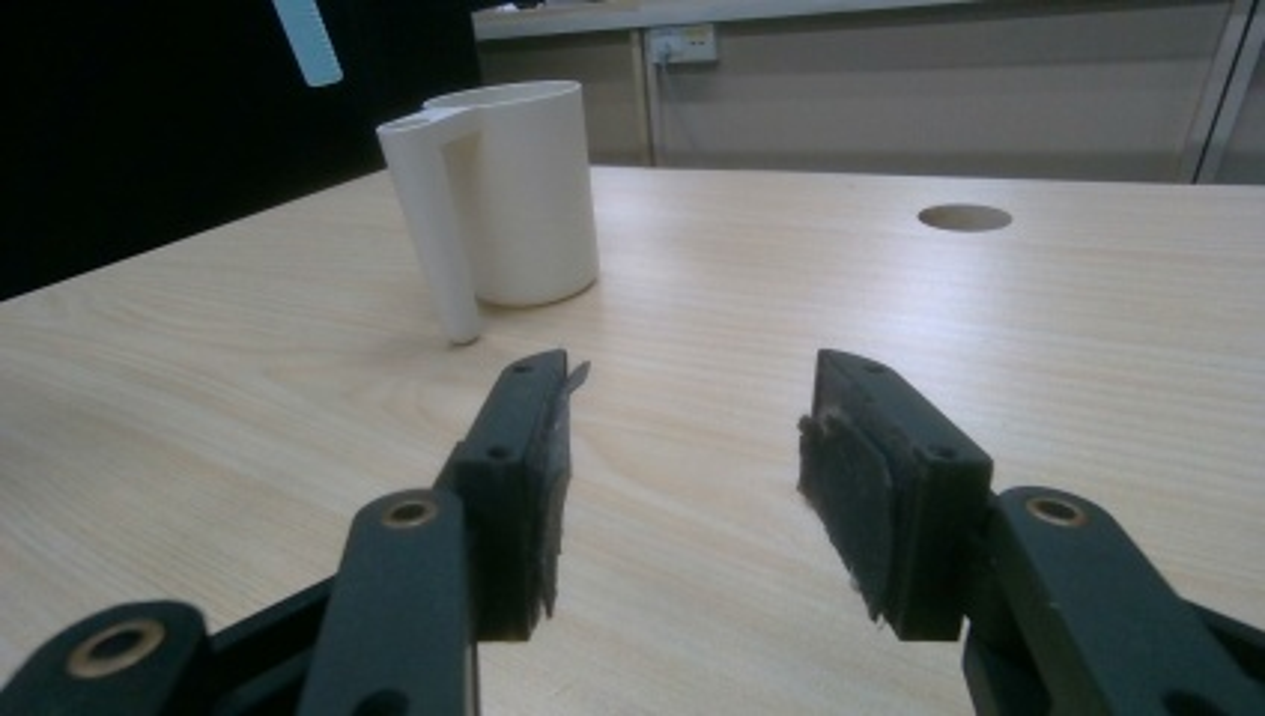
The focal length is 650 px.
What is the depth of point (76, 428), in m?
0.273
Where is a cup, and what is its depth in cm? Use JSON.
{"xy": [490, 153], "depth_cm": 27.8}
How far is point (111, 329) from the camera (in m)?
0.363
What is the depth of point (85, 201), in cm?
66.6
